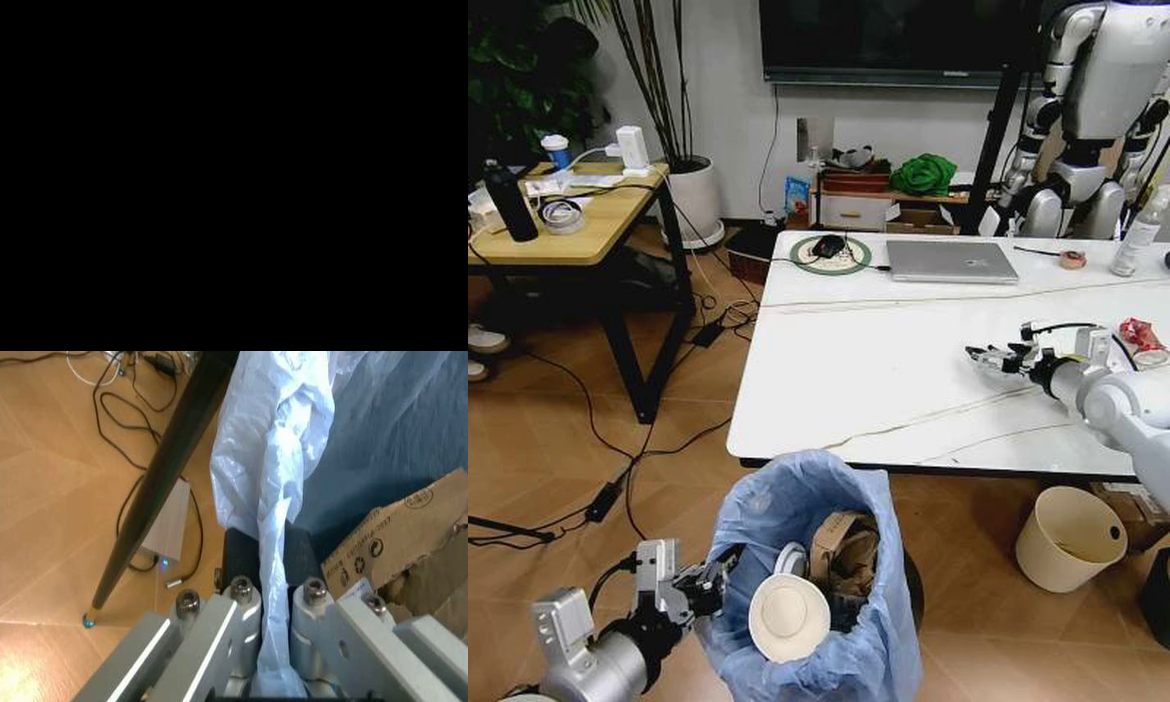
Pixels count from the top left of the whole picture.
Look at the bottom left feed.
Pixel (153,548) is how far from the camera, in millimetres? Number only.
858
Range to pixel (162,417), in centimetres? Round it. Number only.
112
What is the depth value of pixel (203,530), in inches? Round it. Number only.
41
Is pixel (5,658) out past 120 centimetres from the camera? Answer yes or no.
no
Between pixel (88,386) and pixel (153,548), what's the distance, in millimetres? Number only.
545
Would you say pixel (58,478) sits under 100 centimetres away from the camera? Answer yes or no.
yes
